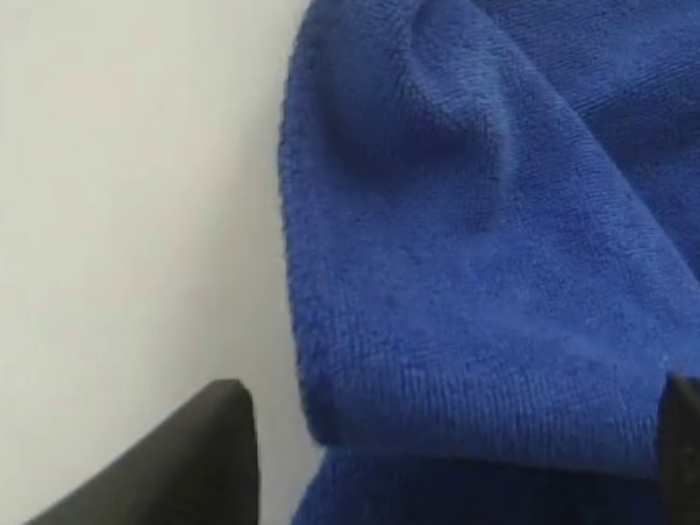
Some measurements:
How far must the arm move sideways so the gripper is aligned with the blue towel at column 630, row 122?
Answer: 1.8 inches right
how far do I still have to push forward to be even with the blue towel
Answer: 3.9 inches
